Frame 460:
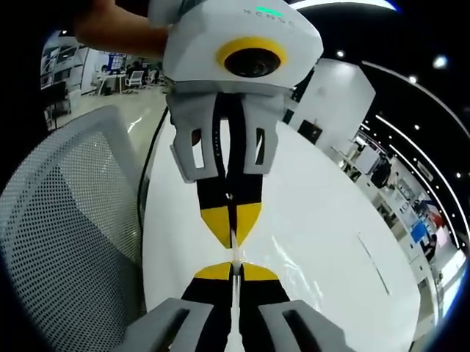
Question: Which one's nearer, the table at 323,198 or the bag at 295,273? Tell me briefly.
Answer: It looks like the bag is nearer.

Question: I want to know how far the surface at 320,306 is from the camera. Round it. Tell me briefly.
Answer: It's roughly 0.18 meters from the lens.

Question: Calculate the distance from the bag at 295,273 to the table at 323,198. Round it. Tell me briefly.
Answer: Best guess: 0.36 meters.

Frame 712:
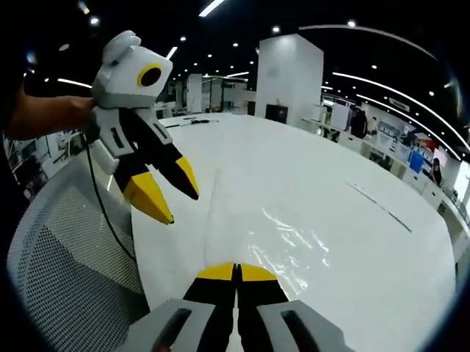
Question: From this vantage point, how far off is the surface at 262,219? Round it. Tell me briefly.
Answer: 0.28 meters from the camera.

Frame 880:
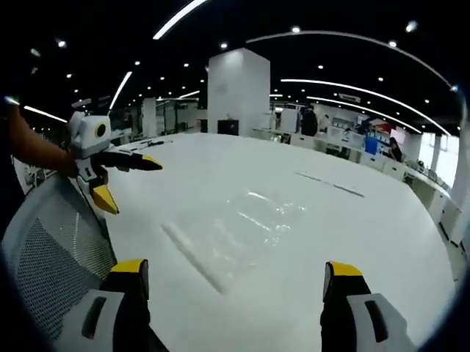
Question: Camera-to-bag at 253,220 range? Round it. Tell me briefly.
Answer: Approximately 0.29 meters.

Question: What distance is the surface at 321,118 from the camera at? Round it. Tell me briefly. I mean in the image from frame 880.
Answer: The surface at 321,118 sits about 4.71 meters away.

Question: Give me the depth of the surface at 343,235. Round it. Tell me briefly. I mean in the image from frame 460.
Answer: I'd say 0.36 meters.

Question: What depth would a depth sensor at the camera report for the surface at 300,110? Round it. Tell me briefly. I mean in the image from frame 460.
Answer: About 2.47 meters from the camera.

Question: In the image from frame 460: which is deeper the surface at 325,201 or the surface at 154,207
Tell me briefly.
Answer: The surface at 325,201, by depth.

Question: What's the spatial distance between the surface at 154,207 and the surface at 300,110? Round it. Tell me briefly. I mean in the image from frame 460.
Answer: Close to 3.01 meters.

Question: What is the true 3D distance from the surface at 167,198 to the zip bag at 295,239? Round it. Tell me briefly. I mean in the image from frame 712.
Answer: That's roughly 0.26 meters.

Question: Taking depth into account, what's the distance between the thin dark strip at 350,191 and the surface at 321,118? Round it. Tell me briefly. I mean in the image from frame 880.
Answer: It comes to 5.73 meters.

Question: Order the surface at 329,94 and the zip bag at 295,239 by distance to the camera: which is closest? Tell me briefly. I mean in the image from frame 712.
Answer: Should be the zip bag at 295,239.

